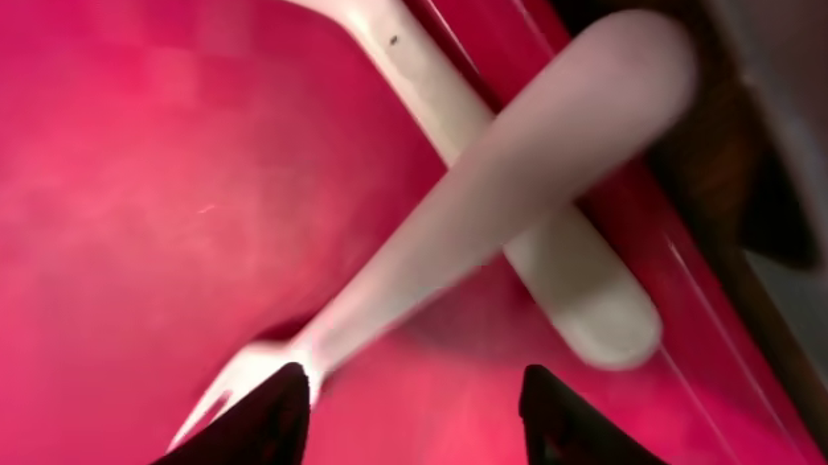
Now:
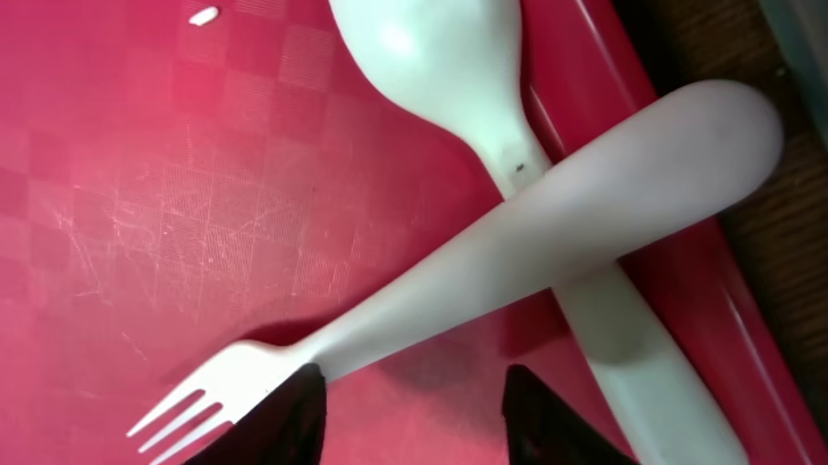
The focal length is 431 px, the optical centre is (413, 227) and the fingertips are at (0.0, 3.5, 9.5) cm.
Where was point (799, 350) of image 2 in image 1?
[707, 207]
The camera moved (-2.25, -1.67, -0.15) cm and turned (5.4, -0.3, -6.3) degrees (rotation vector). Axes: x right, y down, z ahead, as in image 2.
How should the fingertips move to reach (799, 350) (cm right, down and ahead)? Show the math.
Same point in image 1: (707, 207)
Lens distortion: small
With the camera's turn undone = (707, 207) rotated by (-5.4, 0.3, 6.3) degrees = (710, 280)
Shift in x = 710 - 799 = -89 px
Pixels from centre = 710 - 413 = 297 px
Depth = (focal length * move right - pixels from centre * move ahead) / shift = (431 * (-2.25) - 297 * (-0.15)) / (-89) = (-969.75 - (-44.55)) / (-89) = -925.2 / (-89) = 10.4 cm
Right of the camera = (x - centre x) * depth / focal length = (799 - 413) * 10.4 / 431 = 9.3 cm
Down from the camera = (y - centre y) * depth / focal length = (350 - 227) * 10.4 / 431 = 3.0 cm
Offset = (right, down, depth) - fingertips = (9.3, 3.0, 10.4) - (0.0, 3.5, 9.5) = (9.3, -0.5, 0.9) cm
Between the fingers? no
